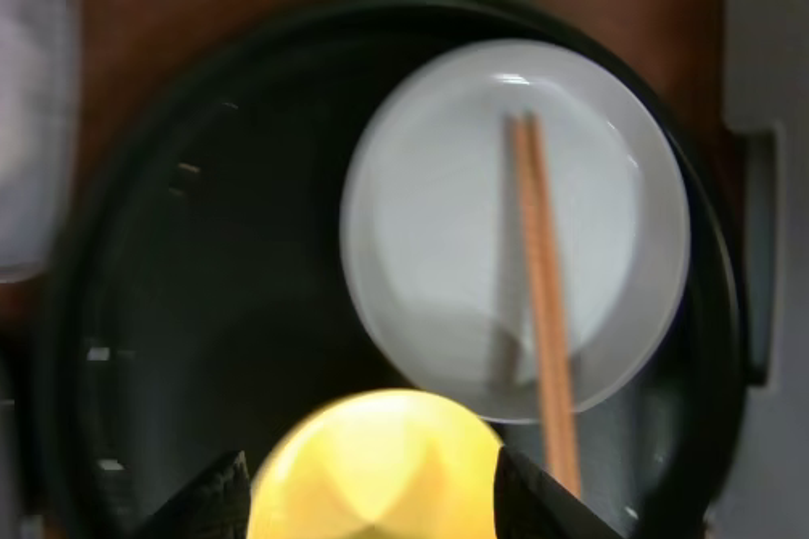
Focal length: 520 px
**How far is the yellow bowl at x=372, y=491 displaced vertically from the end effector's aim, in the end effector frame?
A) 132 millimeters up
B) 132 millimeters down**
B)

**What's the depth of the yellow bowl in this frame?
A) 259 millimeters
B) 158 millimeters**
A)

